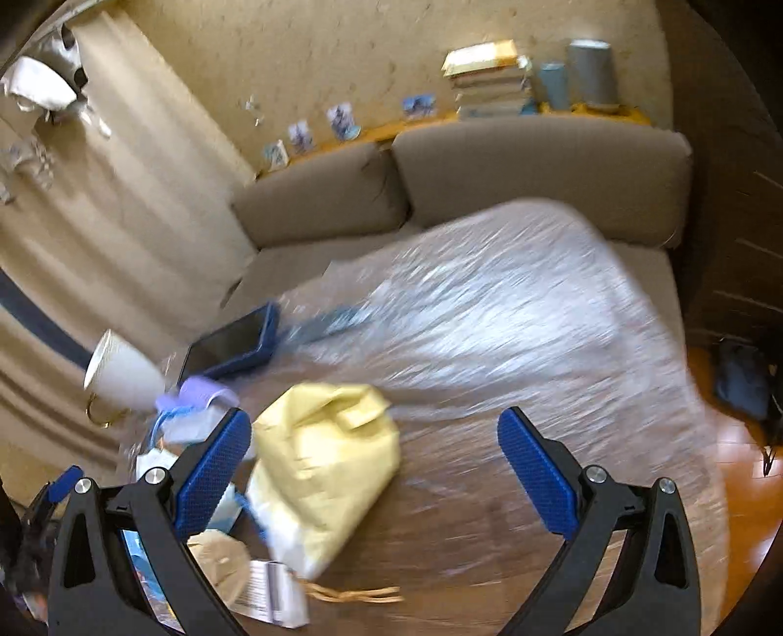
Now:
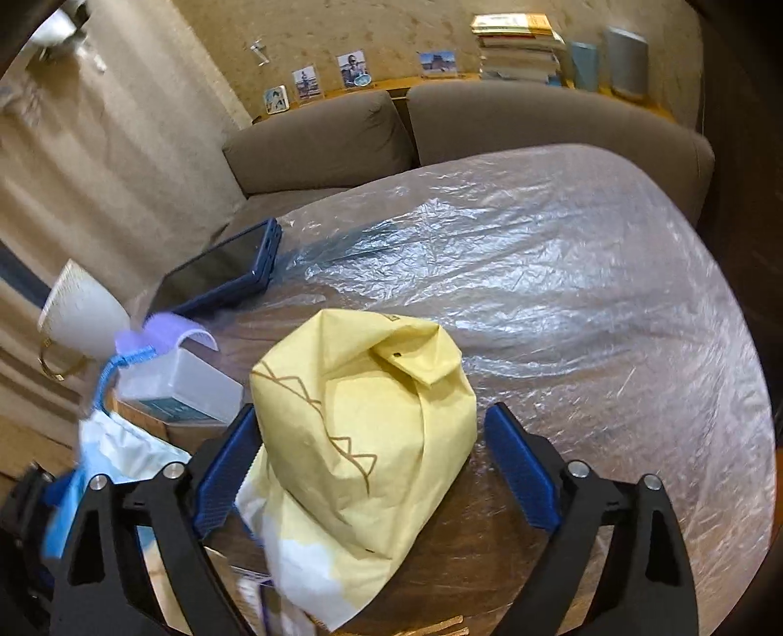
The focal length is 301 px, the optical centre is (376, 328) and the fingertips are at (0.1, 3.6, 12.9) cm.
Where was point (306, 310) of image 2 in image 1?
[297, 376]
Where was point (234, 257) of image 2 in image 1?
[244, 335]
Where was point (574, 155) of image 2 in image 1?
[508, 216]
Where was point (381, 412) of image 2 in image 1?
[326, 443]
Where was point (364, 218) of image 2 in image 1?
[337, 300]
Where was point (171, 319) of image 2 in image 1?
[201, 381]
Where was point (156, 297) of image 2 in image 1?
[186, 362]
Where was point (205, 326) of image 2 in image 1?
[228, 387]
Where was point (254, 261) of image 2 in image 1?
[260, 338]
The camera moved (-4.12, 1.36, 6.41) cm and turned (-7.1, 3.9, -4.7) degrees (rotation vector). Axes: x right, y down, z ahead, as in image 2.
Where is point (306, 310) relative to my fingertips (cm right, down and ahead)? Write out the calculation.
In image 1: (297, 376)
Lens distortion: small
Without the rotation = (297, 376) rotated by (7.1, -3.9, 4.7) degrees = (273, 331)
Parallax in x = 273 - 306 = -33 px
Pixels from centre = 273 - 376 = -103 px
Depth = (focal length * move right - pixels from centre * move ahead) / parallax = (301 * (-4.12) - (-103) * 6.41) / (-33) = (-1240.12 - (-660.23)) / (-33) = -579.89 / (-33) = 17.6 cm
Right of the camera = (x - centre x) * depth / focal length = (306 - 376) * 17.6 / 301 = -4.1 cm
Down from the camera = (y - centre y) * depth / focal length = (310 - 328) * 17.6 / 301 = -1.1 cm
From the fingertips = (right, down, depth) - fingertips = (-4.1, -1.1, 17.6) - (0.1, 3.6, 12.9) = (-4.2, -4.7, 4.7) cm
Would closing now pinch that exact spot? no
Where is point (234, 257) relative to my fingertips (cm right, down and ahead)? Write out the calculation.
In image 1: (244, 335)
Lens distortion: too large to triangulate
Estimated depth ~ 20.8 cm
Right of the camera ~ -10.9 cm
Down from the camera ~ -5.5 cm
From the fingertips = (right, down, depth) - fingertips = (-10.9, -5.5, 20.8) - (0.1, 3.6, 12.9) = (-11.0, -9.1, 7.9) cm
Would closing now pinch that exact spot? no
